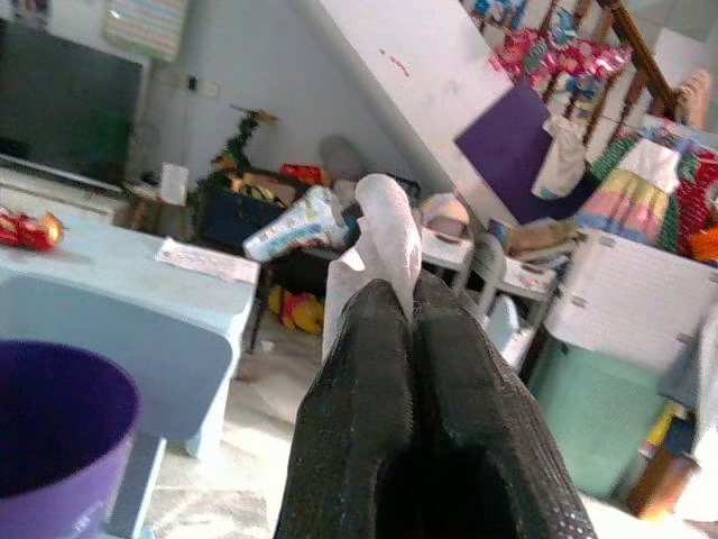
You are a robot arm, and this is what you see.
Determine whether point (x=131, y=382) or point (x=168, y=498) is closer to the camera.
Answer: point (x=131, y=382)
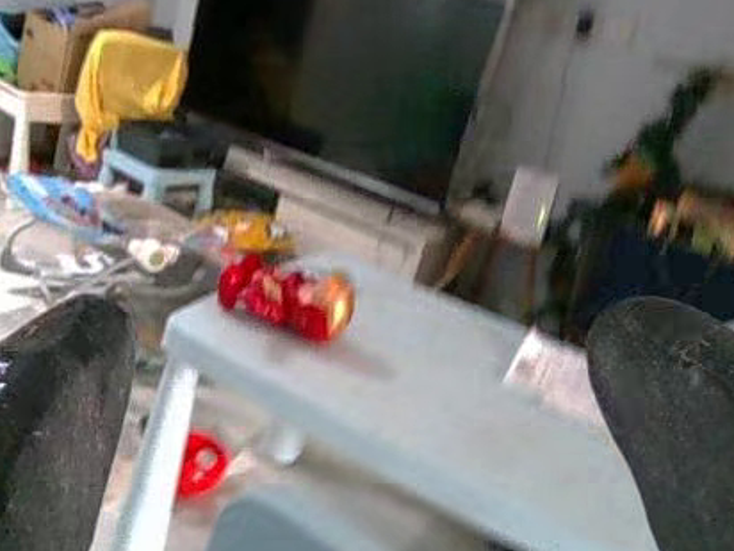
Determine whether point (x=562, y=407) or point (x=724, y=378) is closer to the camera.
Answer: point (x=724, y=378)
